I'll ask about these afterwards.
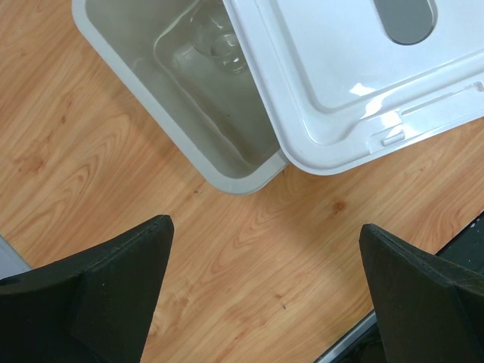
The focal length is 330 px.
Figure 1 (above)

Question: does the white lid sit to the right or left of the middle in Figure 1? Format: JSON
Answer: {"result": "right"}

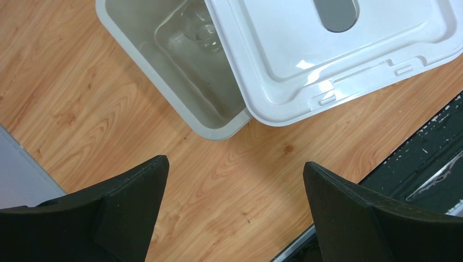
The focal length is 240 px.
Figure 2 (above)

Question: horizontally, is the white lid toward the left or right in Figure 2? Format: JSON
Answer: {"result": "right"}

